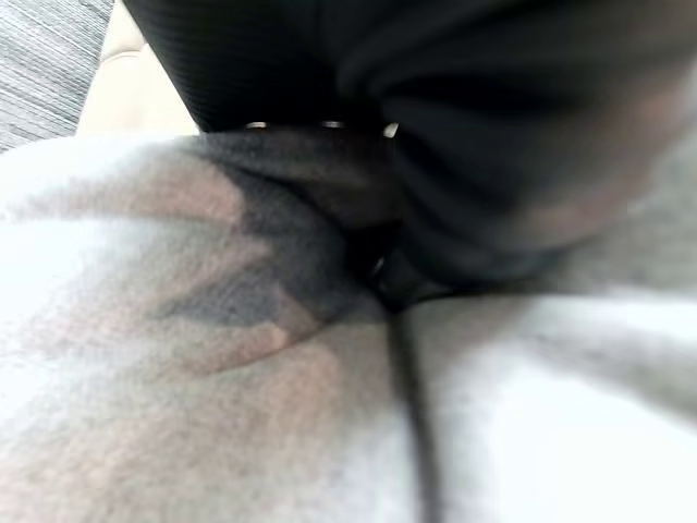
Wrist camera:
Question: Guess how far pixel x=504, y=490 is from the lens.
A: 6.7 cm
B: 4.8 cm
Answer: A

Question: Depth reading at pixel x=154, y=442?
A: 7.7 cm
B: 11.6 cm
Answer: A

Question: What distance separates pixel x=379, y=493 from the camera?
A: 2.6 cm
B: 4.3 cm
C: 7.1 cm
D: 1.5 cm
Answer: C

